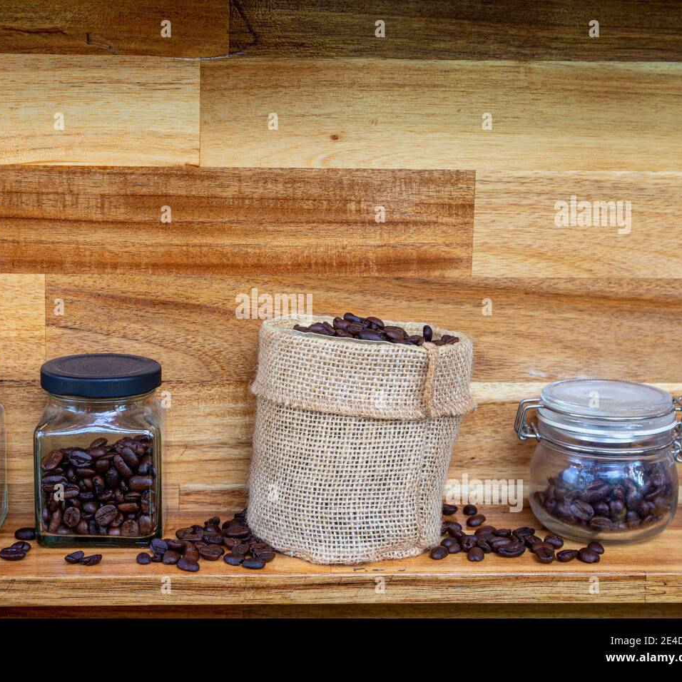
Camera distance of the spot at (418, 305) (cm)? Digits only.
68.3
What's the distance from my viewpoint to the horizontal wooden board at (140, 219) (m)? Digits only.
0.669
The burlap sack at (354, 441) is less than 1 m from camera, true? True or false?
true
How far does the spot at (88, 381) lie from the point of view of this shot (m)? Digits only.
0.609
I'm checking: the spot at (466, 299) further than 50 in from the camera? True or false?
false
